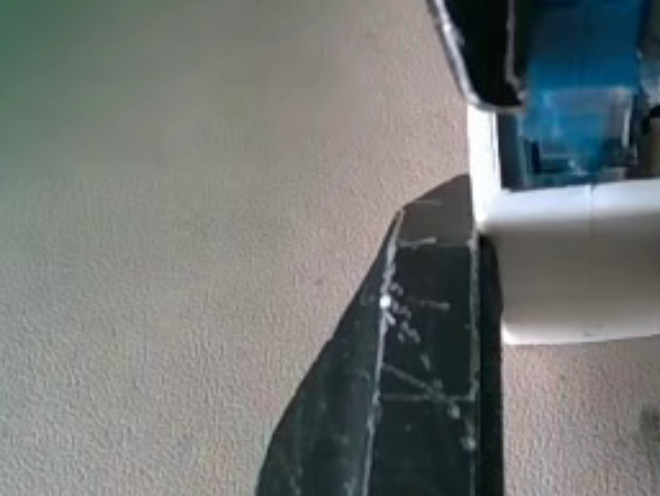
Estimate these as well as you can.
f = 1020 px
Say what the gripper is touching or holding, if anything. The dark gripper finger appears to be up against a white object with a blue part in it.
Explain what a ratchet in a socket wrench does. It lets the handle swing back freely while turning the fastener in only one direction.
Please tell me the depth of point (319, 273) as seen from the camera. About 11.0 centimeters
How long would a straight line from the spot near (576, 237) to point (111, 271) be? About 5.6 centimeters
Are the camera and the spot near (576, 237) more than 4.6 centimeters apart? Yes
Determine the additional camera distance of point (111, 271) over point (599, 129). About 4.1 centimeters
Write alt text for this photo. A scuffed black gripper finger beside a white and blue object, above a textured pale surface.
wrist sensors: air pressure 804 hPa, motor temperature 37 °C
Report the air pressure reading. 804 hPa
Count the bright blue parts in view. Just one
